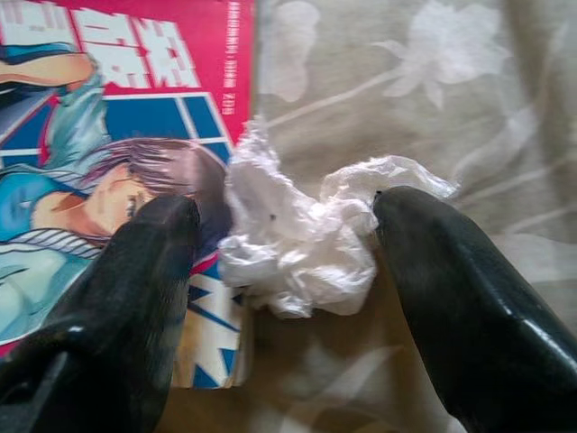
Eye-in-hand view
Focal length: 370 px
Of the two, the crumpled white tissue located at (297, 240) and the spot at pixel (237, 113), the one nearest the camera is the crumpled white tissue located at (297, 240).
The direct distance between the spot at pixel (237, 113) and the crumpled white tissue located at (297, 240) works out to 50 mm.
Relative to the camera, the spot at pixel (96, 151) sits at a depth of 116 mm.
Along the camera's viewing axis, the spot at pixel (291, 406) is 105 mm out.
